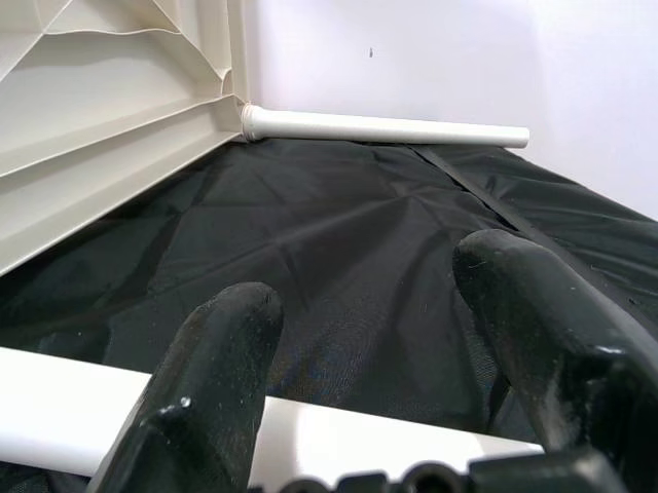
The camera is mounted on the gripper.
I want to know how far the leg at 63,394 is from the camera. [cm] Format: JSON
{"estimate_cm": 13.5}
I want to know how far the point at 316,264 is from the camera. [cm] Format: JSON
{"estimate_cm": 27.2}
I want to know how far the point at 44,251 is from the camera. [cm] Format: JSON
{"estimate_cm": 27.1}
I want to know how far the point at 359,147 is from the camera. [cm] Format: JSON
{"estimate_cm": 54.6}
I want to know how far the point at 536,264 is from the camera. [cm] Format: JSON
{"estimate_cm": 7.5}
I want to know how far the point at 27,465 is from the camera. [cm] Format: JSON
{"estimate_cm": 13.9}
